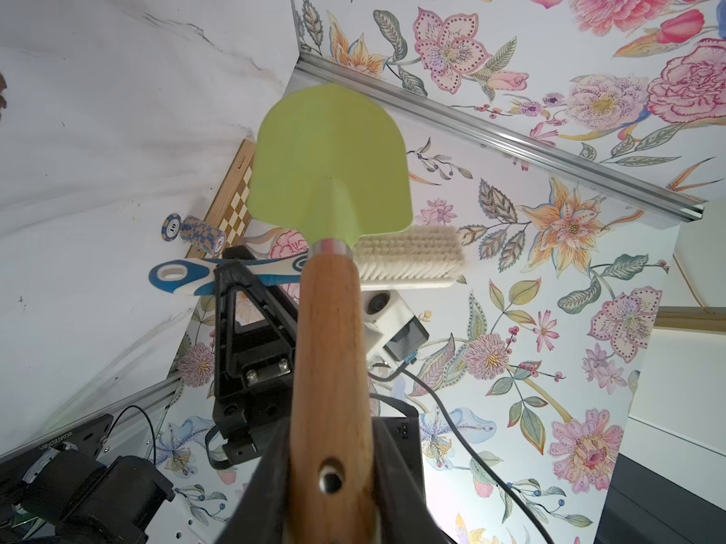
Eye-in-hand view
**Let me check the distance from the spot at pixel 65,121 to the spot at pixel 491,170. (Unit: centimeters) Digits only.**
76.8

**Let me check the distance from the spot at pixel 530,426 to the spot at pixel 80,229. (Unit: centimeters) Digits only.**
85.2

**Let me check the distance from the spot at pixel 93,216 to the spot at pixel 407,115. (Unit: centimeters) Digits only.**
67.2

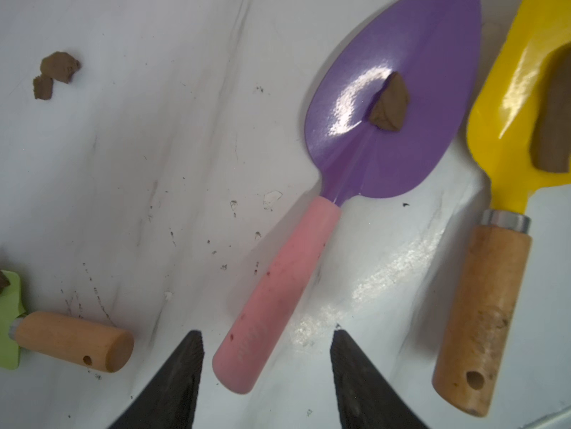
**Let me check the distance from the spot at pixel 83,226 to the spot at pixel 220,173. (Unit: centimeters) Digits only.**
10.8

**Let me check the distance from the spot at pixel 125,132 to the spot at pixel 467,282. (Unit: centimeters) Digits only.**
21.1

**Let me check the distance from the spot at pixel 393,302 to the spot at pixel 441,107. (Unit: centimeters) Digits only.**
10.2

